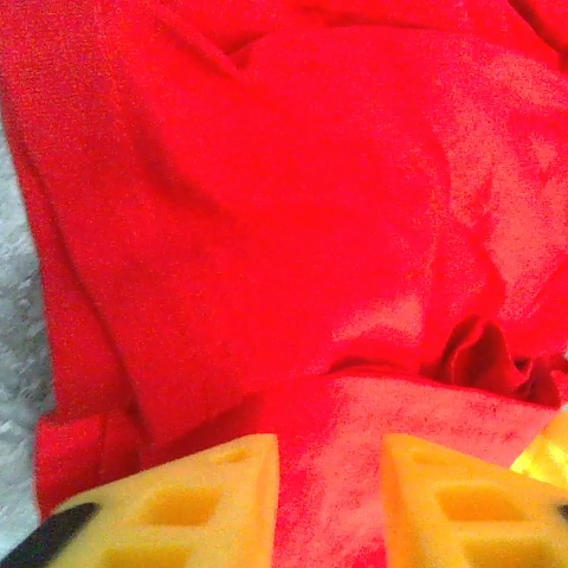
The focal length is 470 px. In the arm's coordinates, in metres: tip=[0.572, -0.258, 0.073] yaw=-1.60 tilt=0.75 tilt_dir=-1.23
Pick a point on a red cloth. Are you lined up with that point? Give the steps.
Red cloth: at (283, 194)
Where the gripper would land if it went straight down: (238, 400)
Offset right in the image ≈ 0.019 m
Offset up in the image ≈ 0.052 m
Image right, in the arm's axes = (cos(yaw), sin(yaw)) = (cos(-1.60), sin(-1.60)) = (-0.029, -1.000)
Image up, in the arm's axes = (-sin(yaw), cos(yaw)) = (1.000, -0.029)
Move = offset right * image right + offset up * image up = 0.019 * (-0.029, -1.000) + 0.052 * (1.000, -0.029) = (0.051, -0.021) m
Target = tip + move = (0.572, -0.258) + (0.051, -0.021) = (0.623, -0.279) m
Distance to move = sqrt(0.051^2 + (-0.021)^2) = 0.055 m
Lined up (within 0.02 m)? 0.055 >= 0.02, so no
